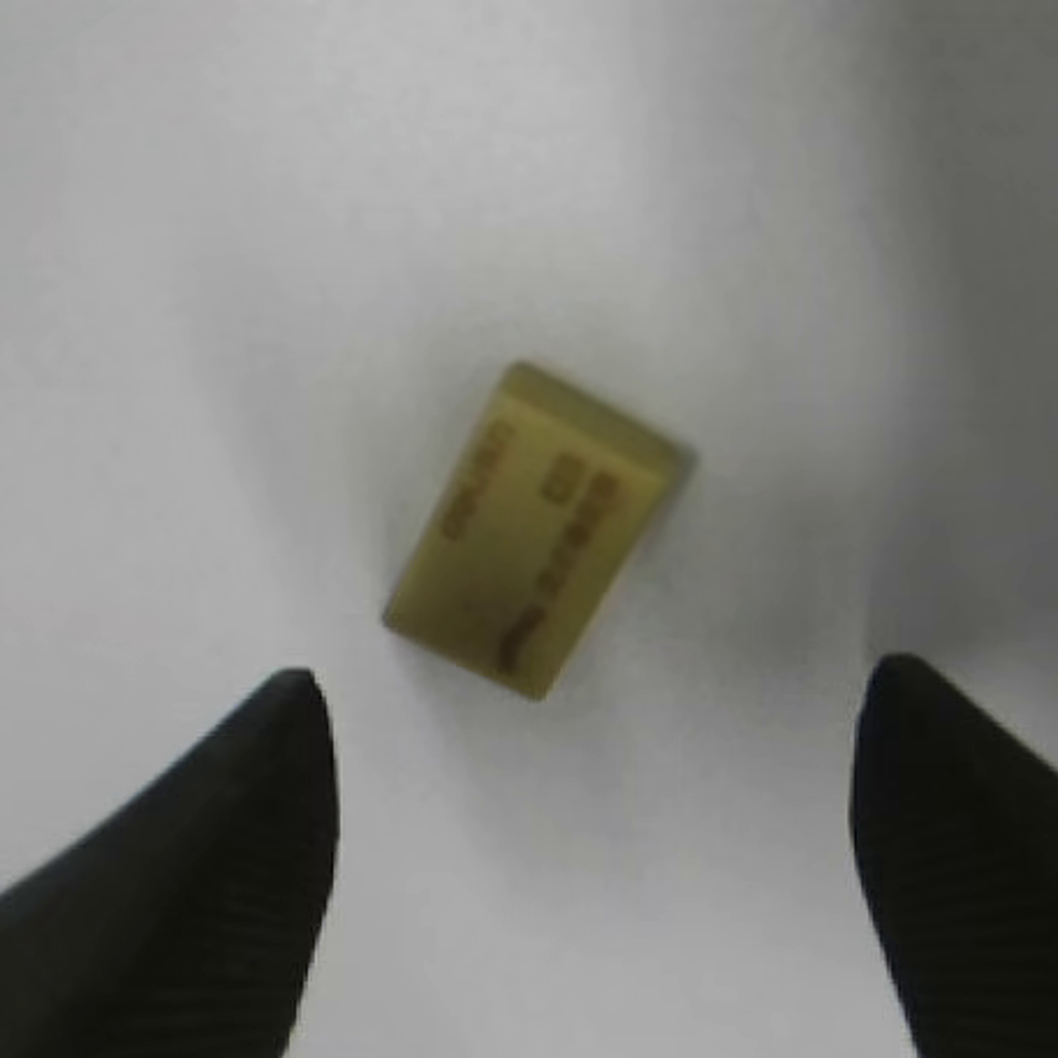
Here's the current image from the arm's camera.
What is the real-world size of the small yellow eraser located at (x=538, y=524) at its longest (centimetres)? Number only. 3.3
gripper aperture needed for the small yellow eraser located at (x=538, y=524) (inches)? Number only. 0.8
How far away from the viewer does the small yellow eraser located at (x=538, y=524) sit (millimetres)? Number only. 118
